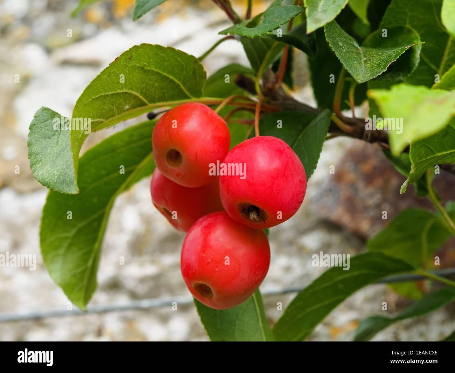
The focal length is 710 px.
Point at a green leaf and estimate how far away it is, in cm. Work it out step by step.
Position in the image: (91, 210)
Edges: (56, 282), (132, 126)
Apparent size = √((132 - 56)² + (282 - 126)²) = 174 px
Real size ≈ 6.7 cm
Distance = focal length × real size / apparent size = 710 × 6.7 / 174 = 27.3 cm
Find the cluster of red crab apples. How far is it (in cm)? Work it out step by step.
Position in the image: (223, 201)
Edges: (201, 104), (243, 301)
Apparent size = √((243 - 201)² + (301 - 104)²) = 201 px
Real size ≈ 5.7 cm
Distance = focal length × real size / apparent size = 710 × 5.7 / 201 = 20.1 cm
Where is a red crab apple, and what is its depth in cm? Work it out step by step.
Position in the image: (224, 260)
Edges: (223, 309), (224, 212)
Apparent size = √((224 - 223)² + (309 - 212)²) = 97 px
Real size ≈ 2.7 cm
Distance = focal length × real size / apparent size = 710 × 2.7 / 97 = 19.8 cm
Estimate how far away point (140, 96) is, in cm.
20.7
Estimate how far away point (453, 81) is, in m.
0.18
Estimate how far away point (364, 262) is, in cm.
29.5
